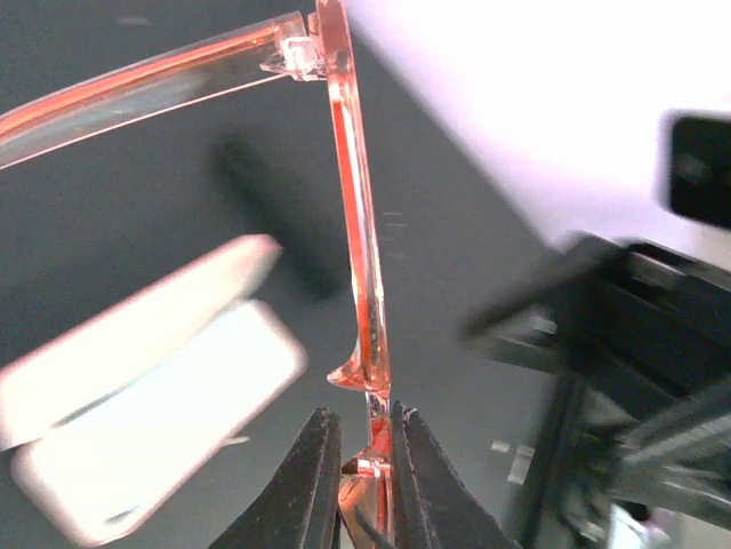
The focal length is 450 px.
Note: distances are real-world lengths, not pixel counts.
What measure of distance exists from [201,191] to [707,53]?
0.578 m

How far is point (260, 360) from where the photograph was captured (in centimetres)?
33.0

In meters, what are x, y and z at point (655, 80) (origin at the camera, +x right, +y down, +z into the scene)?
(0.356, -0.243, 0.547)

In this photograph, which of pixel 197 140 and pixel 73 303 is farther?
pixel 197 140

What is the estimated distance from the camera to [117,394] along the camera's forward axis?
0.259 m

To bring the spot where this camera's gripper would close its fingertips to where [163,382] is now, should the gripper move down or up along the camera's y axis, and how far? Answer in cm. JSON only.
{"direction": "down", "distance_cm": 3.3}

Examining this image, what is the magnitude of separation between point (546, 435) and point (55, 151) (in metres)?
0.506

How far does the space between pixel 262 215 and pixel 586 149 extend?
0.481 meters

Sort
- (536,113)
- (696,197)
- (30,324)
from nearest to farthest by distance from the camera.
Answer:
(696,197), (30,324), (536,113)

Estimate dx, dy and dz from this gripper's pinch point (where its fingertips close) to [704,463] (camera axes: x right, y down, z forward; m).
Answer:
(0.091, 0.018, 0.025)

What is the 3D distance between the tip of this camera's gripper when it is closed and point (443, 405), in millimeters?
332

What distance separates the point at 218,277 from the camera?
25.3cm

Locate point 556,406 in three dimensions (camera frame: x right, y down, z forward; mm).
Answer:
(212, 143, 496)

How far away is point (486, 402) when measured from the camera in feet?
1.444

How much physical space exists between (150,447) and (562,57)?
63.5 cm

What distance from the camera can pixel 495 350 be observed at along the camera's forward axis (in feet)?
0.620

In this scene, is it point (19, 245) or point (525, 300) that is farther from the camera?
point (19, 245)

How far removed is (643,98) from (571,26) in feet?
0.424

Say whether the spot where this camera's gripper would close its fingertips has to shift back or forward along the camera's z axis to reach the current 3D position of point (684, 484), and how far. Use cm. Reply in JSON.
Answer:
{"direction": "forward", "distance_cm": 2.7}

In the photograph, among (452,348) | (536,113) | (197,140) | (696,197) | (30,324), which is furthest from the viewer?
(536,113)

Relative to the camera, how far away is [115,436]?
0.258m

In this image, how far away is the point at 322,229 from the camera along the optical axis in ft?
1.373

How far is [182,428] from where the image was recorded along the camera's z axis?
11.10 inches

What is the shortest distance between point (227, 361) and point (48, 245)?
13.8 cm

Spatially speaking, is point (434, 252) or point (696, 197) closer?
point (696, 197)

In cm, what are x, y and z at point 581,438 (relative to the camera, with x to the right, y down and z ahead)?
(23.2, 17.3, 47.9)

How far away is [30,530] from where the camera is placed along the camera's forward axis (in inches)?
8.88
